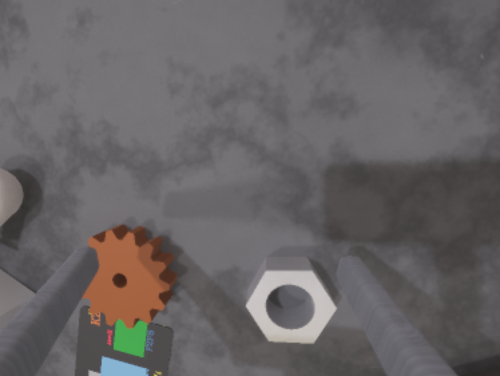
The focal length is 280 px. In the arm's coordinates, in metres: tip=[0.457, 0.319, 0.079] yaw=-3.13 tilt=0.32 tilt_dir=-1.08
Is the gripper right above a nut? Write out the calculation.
Nut: at (292, 319)
Where the gripper would land: (228, 237)
Gap right in the picture ≈ 0.032 m
Gap up in the picture ≈ -0.032 m
Picture right, in the arm's axes = (cos(yaw), sin(yaw)) = (cos(-3.13), sin(-3.13)) = (-1.000, -0.012)
Picture up, in the arm's axes = (-sin(yaw), cos(yaw)) = (0.012, -1.000)
Move = gap right × picture right + gap up × picture up = 0.032 × (-1.000, -0.012) + (-0.032) × (0.012, -1.000) = (-0.032, 0.032) m
Goal = tip + move = (0.457, 0.319) + (-0.032, 0.032) = (0.425, 0.351) m
Length of the move = √((-0.032)² + 0.032²) = 0.045 m
Lined up (within 0.02 m)? 0.045 ≥ 0.02, so no
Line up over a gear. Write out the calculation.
Gear: at (138, 273)
Where the gripper would land: (228, 237)
Gap right in the picture ≈ -0.040 m
Gap up in the picture ≈ -0.017 m
Picture right, in the arm's axes = (cos(yaw), sin(yaw)) = (cos(-3.13), sin(-3.13)) = (-1.000, -0.012)
Picture up, in the arm's axes = (-sin(yaw), cos(yaw)) = (0.012, -1.000)
Move = gap right × picture right + gap up × picture up = -0.040 × (-1.000, -0.012) + (-0.017) × (0.012, -1.000) = (0.040, 0.017) m
Goal = tip + move = (0.457, 0.319) + (0.040, 0.017) = (0.497, 0.336) m
Length of the move = √(0.040² + 0.017²) = 0.043 m
Lined up to begin with (within 0.02 m)? 0.043 ≥ 0.02, so no
